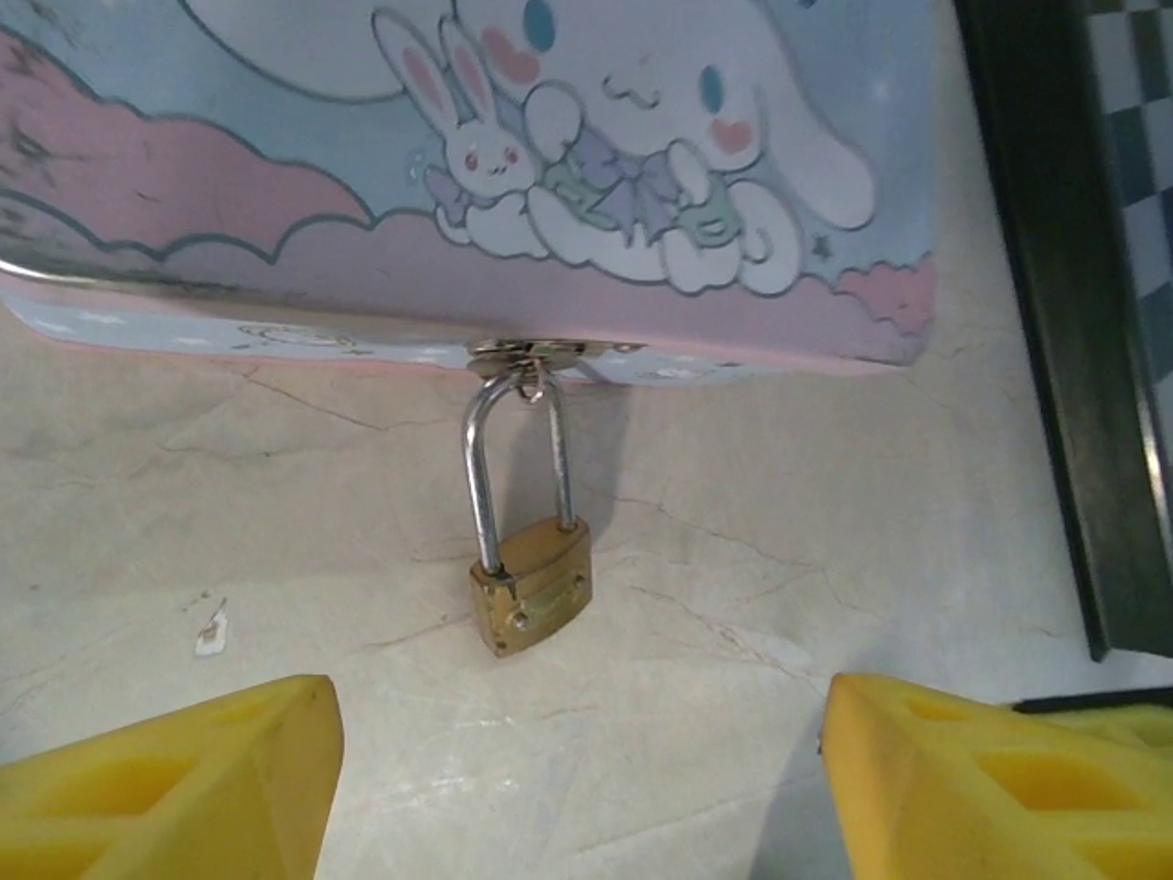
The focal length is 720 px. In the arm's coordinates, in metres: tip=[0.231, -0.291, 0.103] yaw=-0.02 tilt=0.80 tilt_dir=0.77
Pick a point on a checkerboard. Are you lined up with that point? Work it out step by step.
Checkerboard: at (1129, 32)
Going straight down, the gripper lands at: (358, 624)
Gap right in the image ≈ 0.317 m
Gap up in the image ≈ 0.229 m
Image right, in the arm's axes = (cos(yaw), sin(yaw)) = (cos(-0.02), sin(-0.02)) = (1.000, -0.020)
Image up, in the arm's axes = (-sin(yaw), cos(yaw)) = (0.020, 1.000)
Move = gap right × image right + gap up × image up = 0.317 × (1.000, -0.020) + 0.229 × (0.020, 1.000) = (0.322, 0.223) m
Target = tip + move = (0.231, -0.291) + (0.322, 0.223) = (0.553, -0.068) m
Distance to move = √(0.322² + 0.223²) = 0.392 m
Lined up (within 0.02 m)? 0.392 ≥ 0.02, so no
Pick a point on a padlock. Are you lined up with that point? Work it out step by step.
Padlock: at (532, 576)
Going straight down, the gripper lands at: (358, 624)
Gap right in the image ≈ 0.032 m
Gap up in the image ≈ 0.011 m
Image right, in the arm's axes = (cos(yaw), sin(yaw)) = (cos(-0.02), sin(-0.02)) = (1.000, -0.020)
Image up, in the arm's axes = (-sin(yaw), cos(yaw)) = (0.020, 1.000)
Move = gap right × image right + gap up × image up = 0.032 × (1.000, -0.020) + 0.011 × (0.020, 1.000) = (0.032, 0.010) m
Target = tip + move = (0.231, -0.291) + (0.032, 0.010) = (0.263, -0.281) m
Distance to move = √(0.032² + 0.010²) = 0.034 m
Lined up (within 0.02 m)? 0.034 ≥ 0.02, so no
